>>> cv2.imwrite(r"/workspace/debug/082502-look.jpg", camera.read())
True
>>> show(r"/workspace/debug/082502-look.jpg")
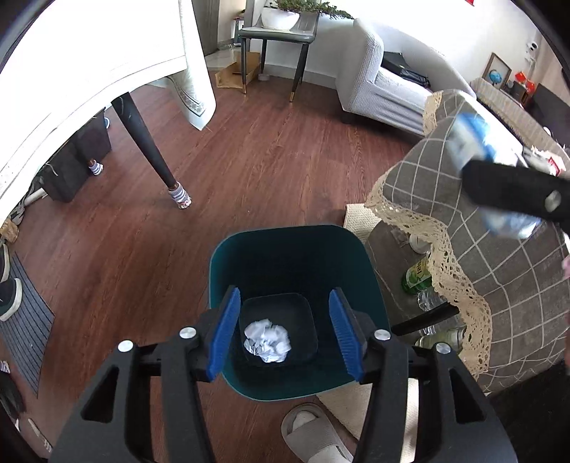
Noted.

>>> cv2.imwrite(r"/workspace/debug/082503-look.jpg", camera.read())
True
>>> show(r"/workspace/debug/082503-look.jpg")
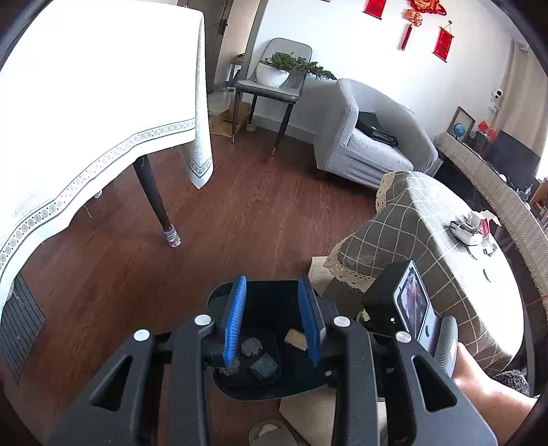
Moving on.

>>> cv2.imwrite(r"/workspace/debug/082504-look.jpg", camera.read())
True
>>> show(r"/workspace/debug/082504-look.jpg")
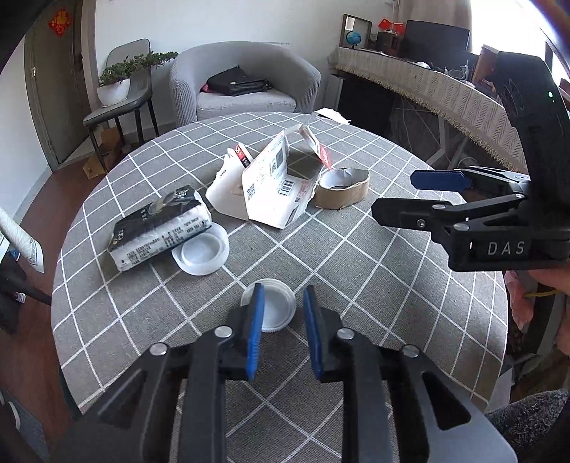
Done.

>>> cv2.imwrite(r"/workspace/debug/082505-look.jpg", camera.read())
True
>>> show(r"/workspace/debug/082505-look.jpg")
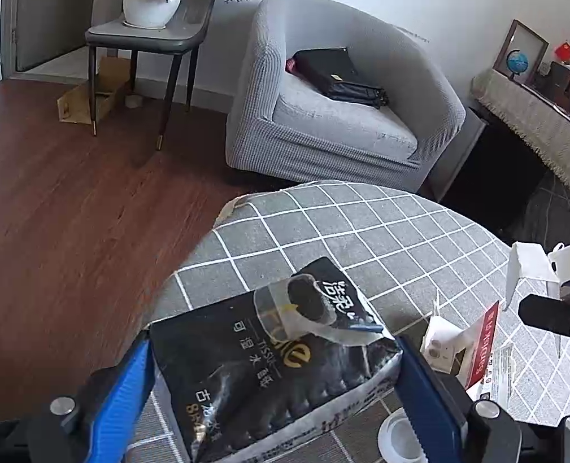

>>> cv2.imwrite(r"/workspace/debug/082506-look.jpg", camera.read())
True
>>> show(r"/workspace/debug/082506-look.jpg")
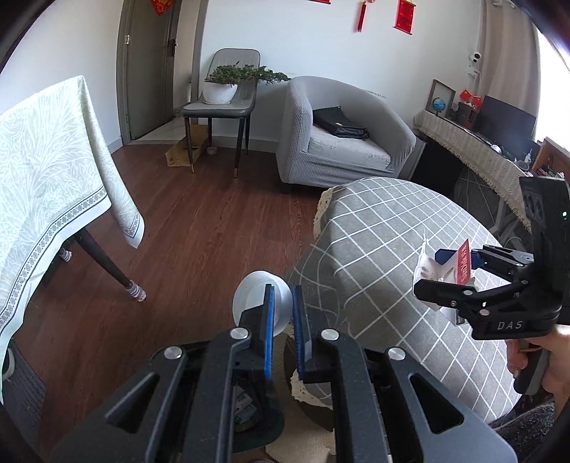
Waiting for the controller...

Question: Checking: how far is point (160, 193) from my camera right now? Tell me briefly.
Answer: Roughly 110.6 cm.

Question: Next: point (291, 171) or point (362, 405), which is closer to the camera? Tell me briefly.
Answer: Point (362, 405) is closer to the camera.

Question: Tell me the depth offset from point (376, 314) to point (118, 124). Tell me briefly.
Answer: By about 124.6 cm.

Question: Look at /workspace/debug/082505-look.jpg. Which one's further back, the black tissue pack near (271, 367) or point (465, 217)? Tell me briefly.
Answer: Point (465, 217), by depth.

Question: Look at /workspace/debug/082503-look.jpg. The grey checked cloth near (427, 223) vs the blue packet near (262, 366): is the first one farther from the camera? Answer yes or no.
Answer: no

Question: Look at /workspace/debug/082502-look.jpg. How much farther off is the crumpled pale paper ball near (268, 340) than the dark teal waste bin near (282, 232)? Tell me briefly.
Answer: 12.8 cm more distance.

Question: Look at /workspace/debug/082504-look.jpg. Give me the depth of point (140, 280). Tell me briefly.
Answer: I'd say 12.6 cm.

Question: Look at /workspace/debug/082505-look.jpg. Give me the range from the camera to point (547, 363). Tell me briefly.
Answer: Somewhere near 25.0 cm.

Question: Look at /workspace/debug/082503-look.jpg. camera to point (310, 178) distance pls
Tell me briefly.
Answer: It's about 126.4 cm away.

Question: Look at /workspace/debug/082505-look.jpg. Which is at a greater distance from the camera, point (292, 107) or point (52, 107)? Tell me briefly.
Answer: point (52, 107)

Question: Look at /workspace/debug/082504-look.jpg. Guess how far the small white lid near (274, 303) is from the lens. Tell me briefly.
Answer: That's 12.3 cm.

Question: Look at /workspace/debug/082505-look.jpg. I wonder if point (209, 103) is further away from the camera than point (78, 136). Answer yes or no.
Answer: yes

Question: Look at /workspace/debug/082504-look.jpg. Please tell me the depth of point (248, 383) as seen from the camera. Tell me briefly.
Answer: I'd say 9.6 cm.

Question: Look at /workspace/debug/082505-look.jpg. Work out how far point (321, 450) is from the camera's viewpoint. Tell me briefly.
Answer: It's roughly 15.7 cm from the lens.

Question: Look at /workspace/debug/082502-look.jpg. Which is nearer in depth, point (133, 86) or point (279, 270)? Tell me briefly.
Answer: That's point (133, 86).

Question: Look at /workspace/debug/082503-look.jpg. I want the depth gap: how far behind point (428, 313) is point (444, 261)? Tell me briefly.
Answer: 6.1 cm farther.

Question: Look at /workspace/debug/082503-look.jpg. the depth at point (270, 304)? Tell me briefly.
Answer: About 48.1 cm.

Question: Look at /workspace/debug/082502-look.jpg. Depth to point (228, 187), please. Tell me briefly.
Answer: Estimated at 70.4 cm.

